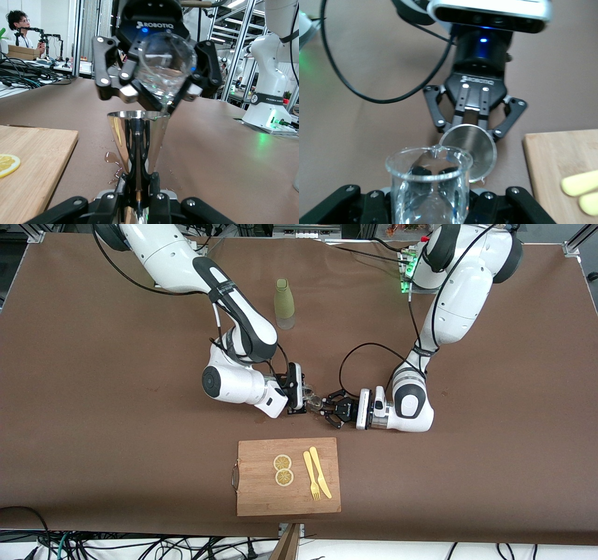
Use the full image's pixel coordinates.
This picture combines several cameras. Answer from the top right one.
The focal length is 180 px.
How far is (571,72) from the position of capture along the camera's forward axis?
1.162 ft

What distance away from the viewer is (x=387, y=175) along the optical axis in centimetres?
30.2

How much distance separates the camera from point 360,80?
437 millimetres

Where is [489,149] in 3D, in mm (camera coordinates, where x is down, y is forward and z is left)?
(36, 174, -38)

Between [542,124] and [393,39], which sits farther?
[393,39]

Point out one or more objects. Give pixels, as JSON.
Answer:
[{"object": "steel cone-shaped cup", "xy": [469, 152]}]

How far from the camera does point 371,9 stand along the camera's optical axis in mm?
626

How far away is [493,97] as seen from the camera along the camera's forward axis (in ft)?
0.67

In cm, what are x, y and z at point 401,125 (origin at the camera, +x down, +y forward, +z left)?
(2.4, 35.1, 9.3)

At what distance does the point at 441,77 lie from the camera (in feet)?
1.31

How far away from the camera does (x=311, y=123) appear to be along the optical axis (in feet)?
1.28

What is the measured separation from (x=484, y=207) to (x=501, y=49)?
179mm

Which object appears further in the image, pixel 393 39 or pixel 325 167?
pixel 393 39

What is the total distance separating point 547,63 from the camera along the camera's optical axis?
14.80 inches

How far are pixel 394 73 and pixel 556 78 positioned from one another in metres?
0.35

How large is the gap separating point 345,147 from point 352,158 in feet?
0.10

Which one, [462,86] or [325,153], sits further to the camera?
[325,153]

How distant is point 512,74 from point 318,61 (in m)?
0.52
